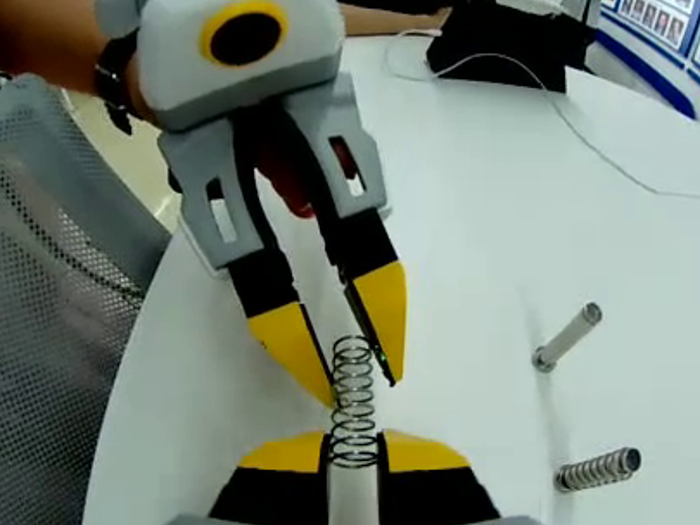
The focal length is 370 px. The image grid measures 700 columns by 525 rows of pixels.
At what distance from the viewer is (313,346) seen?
0.437 feet

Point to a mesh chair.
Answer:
(2, 316)

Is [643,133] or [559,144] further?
[643,133]

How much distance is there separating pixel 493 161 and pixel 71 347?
38.7 cm

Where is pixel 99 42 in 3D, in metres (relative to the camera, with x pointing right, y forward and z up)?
(-0.153, 0.152, 0.134)

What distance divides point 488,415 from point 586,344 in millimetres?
91

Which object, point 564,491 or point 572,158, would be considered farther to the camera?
point 572,158

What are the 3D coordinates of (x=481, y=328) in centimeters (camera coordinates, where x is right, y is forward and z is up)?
(8.0, 20.9, -4.0)

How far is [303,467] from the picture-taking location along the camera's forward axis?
0.259 feet

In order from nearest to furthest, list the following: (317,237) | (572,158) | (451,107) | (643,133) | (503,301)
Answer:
(503,301), (317,237), (572,158), (451,107), (643,133)

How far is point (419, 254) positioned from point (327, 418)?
0.124m

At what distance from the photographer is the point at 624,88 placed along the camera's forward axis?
1.815 ft

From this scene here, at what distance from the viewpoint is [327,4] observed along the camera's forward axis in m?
0.096

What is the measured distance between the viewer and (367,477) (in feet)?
0.509

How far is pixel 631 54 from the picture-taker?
80.73 inches

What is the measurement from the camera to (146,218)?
0.759 feet

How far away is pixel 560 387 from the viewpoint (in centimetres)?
18.4

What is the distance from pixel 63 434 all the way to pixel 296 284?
19.6 cm
